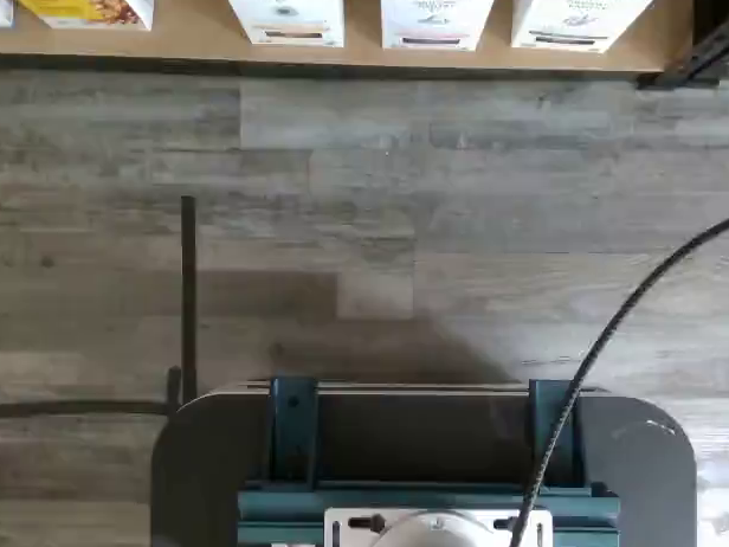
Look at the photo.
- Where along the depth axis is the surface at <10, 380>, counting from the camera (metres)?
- 1.012 m
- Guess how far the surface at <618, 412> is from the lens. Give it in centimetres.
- 56.2 cm
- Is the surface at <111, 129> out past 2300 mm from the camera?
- nope
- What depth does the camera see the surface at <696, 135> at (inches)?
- 38.8 in
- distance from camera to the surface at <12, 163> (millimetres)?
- 1017 mm
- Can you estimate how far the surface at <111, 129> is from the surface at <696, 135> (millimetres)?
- 810 mm
